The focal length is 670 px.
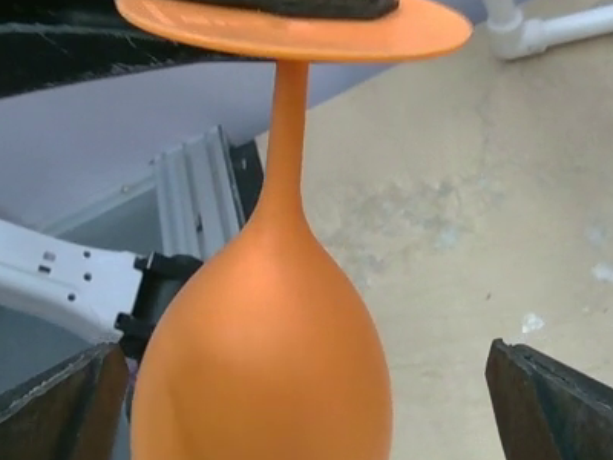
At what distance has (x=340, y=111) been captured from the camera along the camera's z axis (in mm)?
725

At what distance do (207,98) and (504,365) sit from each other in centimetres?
65.4

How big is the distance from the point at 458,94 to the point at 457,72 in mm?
29

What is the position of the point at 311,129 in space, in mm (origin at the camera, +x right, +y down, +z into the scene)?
(6, -110, 729)

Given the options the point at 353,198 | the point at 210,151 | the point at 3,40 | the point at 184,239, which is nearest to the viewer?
the point at 3,40

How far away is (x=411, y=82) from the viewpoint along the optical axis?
2.311 feet

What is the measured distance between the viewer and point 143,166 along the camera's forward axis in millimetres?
797

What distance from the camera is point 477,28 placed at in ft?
2.32

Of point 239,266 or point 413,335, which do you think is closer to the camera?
point 239,266

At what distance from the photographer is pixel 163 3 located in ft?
0.47

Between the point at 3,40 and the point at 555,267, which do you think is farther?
the point at 555,267

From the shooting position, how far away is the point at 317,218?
2.174 feet

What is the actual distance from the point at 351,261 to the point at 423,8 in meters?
0.47

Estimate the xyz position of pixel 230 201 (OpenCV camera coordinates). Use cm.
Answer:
(-8.1, -3.1, 71.8)

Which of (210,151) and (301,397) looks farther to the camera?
(210,151)

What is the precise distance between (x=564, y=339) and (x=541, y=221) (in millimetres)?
107

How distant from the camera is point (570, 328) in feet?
1.66

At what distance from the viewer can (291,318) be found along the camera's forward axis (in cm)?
16.1

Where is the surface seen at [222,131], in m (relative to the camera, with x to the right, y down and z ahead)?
(-0.098, -0.117, 0.782)

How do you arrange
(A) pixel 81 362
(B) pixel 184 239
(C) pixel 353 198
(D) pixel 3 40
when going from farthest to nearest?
(B) pixel 184 239 → (C) pixel 353 198 → (D) pixel 3 40 → (A) pixel 81 362

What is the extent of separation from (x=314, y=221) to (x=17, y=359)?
13.97 inches

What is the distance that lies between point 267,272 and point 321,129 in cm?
57.4

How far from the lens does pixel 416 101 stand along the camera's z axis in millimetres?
688
